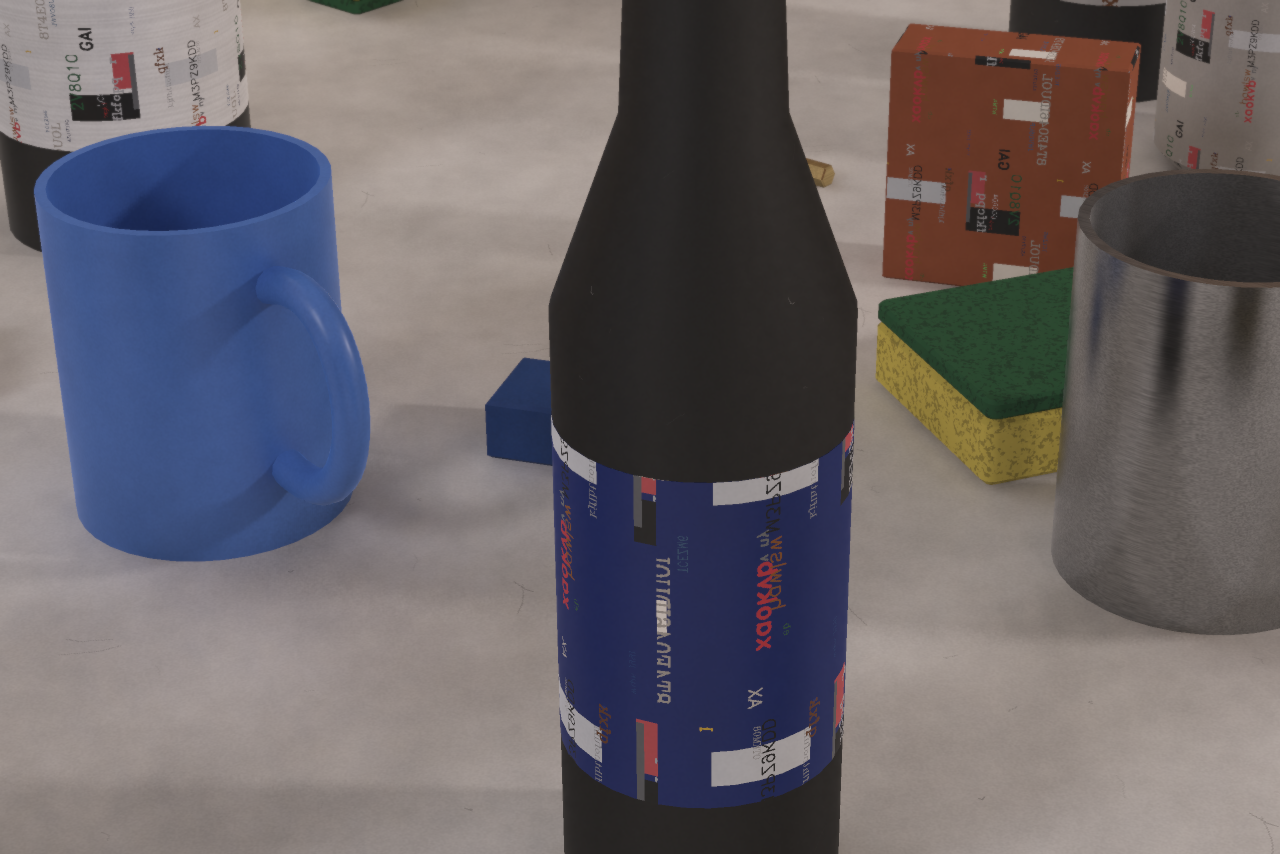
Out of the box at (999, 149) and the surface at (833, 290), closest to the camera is the surface at (833, 290).
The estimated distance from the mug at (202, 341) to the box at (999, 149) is 0.29 meters.
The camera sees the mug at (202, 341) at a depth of 0.63 meters.
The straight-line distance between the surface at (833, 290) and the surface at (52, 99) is 0.43 meters.
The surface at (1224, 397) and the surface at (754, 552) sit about 0.18 meters from each other.
